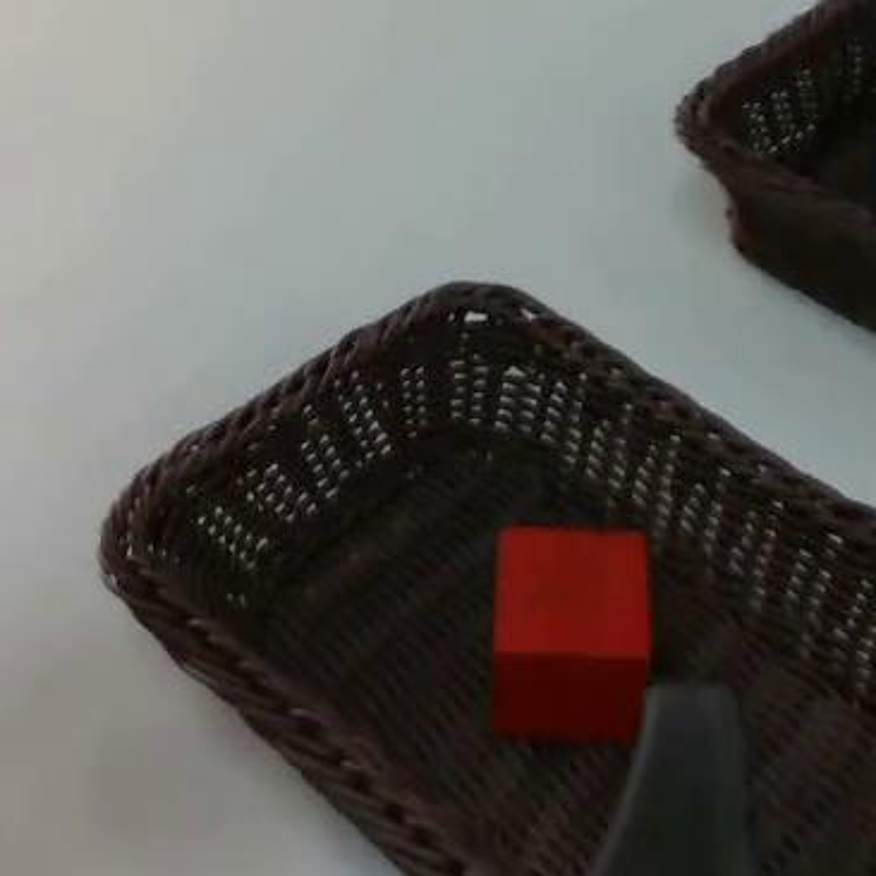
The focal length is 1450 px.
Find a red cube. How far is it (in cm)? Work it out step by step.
Location: (573, 585)
Edge pixels: (573, 530), (573, 740)
Size in the image = 740 − 530 = 210 px
Physical size ≈ 6.9 cm
Distance = focal length × physical size ÷ size in the image = 1450 × 6.9 ÷ 210 = 47.6 cm
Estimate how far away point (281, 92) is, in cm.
77.5
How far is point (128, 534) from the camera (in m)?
0.479
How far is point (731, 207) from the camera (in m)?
0.659
